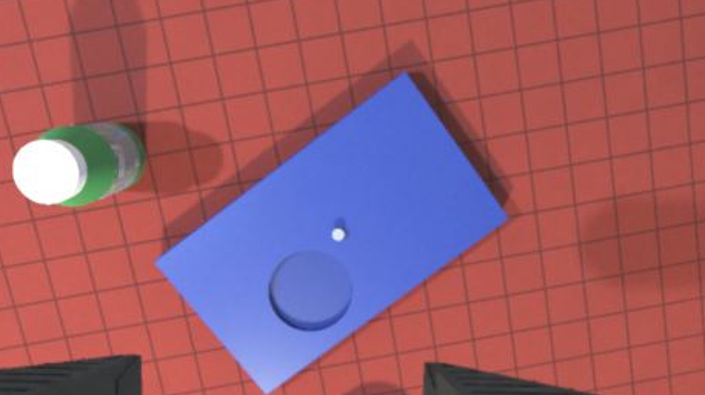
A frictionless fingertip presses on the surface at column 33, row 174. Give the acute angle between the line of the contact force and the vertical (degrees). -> 0 deg
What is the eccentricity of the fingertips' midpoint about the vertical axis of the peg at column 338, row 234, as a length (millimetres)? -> 21 mm
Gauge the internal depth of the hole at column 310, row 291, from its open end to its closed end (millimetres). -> 5 mm
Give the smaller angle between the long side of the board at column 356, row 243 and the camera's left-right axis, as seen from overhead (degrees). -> 37 deg
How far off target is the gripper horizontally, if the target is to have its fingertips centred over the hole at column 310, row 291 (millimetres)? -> 47 mm
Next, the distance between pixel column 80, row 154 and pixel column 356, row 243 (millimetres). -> 168 mm
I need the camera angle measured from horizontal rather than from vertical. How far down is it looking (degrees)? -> 82 deg
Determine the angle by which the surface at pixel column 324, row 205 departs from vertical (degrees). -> 90 deg
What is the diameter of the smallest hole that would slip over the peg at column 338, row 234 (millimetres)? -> 7 mm
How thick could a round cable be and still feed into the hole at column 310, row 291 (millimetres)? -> 53 mm
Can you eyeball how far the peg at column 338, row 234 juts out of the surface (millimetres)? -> 7 mm
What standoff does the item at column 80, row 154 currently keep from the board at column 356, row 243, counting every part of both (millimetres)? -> 46 mm
